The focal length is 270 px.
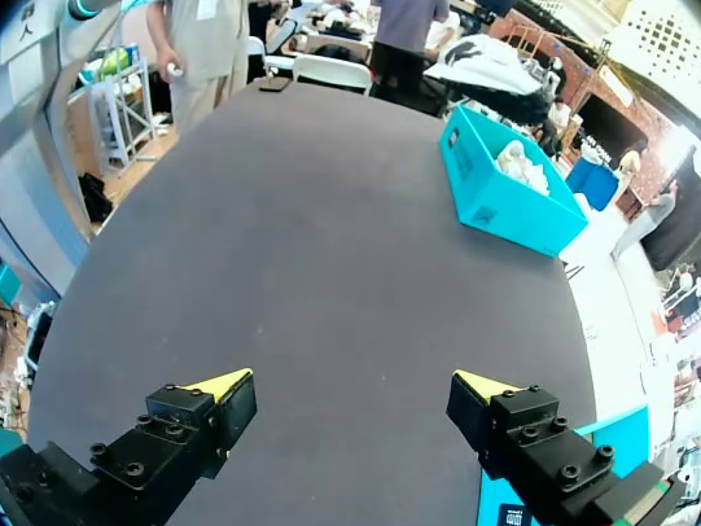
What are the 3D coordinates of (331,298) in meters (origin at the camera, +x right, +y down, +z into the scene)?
(-0.025, 0.046, 0.353)

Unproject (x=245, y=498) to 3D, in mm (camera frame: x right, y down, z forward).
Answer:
(-110, 241, 187)

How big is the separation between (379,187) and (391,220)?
3.60 inches

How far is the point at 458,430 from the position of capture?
27.7cm

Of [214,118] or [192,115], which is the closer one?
[214,118]

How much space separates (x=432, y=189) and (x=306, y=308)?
1.274ft

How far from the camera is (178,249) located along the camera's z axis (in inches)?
13.50

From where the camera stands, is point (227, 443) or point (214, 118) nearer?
point (227, 443)

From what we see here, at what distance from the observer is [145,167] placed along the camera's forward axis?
1.46 m

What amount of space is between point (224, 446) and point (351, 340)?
0.26 meters

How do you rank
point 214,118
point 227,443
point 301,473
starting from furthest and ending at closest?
point 214,118 > point 301,473 > point 227,443

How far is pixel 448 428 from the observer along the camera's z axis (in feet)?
0.92

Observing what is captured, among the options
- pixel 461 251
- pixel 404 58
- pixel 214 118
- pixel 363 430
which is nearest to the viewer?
pixel 363 430

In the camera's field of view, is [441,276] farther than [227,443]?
Yes

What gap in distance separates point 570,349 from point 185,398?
0.60 m

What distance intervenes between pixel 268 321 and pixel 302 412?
11.5 cm

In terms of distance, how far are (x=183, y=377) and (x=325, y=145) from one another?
52.7cm

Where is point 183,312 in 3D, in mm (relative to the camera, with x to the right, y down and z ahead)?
(-210, 60, 292)

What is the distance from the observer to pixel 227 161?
18.77 inches

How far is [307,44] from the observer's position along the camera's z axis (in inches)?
79.18

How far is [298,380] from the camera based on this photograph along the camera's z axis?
283 millimetres

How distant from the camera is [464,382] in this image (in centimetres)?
9.2

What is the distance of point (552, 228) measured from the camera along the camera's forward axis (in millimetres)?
472
